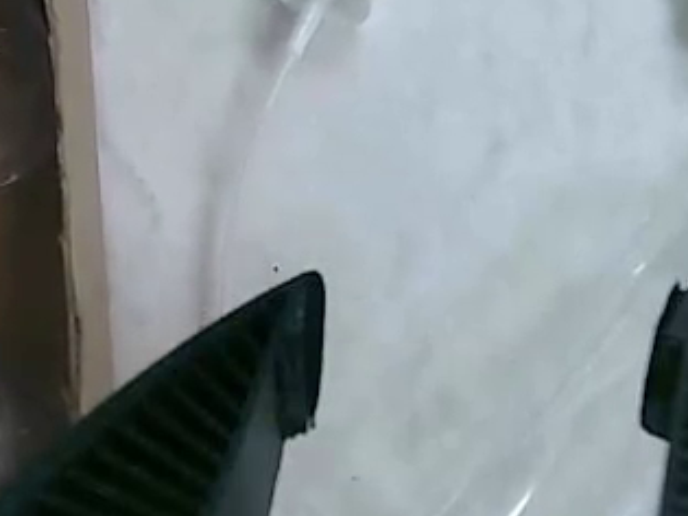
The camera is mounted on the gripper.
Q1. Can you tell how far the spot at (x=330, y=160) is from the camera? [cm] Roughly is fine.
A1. 23

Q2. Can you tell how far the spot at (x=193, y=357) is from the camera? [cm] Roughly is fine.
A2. 12

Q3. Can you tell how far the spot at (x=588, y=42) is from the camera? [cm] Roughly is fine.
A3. 24

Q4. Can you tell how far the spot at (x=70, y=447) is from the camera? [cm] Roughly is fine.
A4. 10

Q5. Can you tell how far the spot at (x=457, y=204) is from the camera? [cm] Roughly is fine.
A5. 23

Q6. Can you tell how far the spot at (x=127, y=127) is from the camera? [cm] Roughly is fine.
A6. 23

